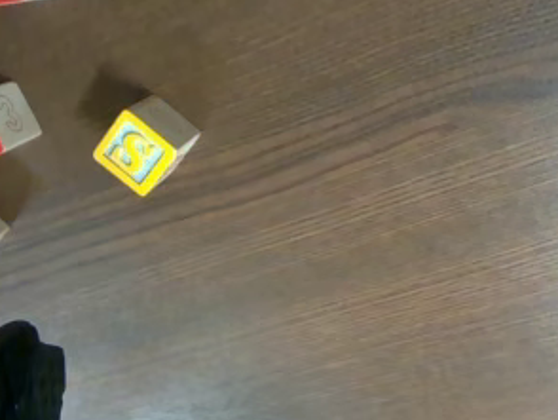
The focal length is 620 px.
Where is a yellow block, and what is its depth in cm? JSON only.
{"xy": [133, 152], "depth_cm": 27.9}
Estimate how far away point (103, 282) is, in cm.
34.0
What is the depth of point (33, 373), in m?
0.09
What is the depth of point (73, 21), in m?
0.30
